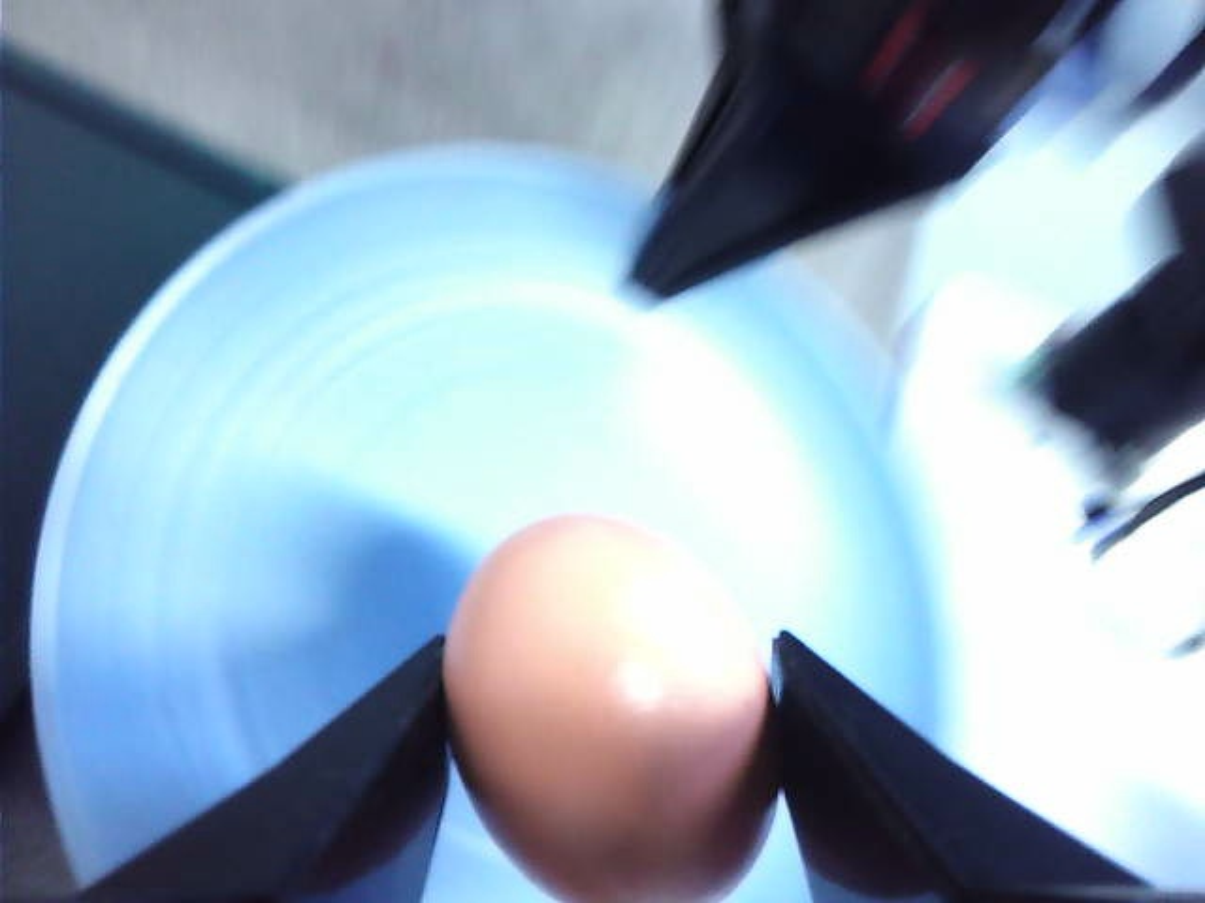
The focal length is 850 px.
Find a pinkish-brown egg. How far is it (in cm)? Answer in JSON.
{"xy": [609, 691], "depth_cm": 9.1}
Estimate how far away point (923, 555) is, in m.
0.246
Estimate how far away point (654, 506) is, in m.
0.223
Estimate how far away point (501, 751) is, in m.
0.093
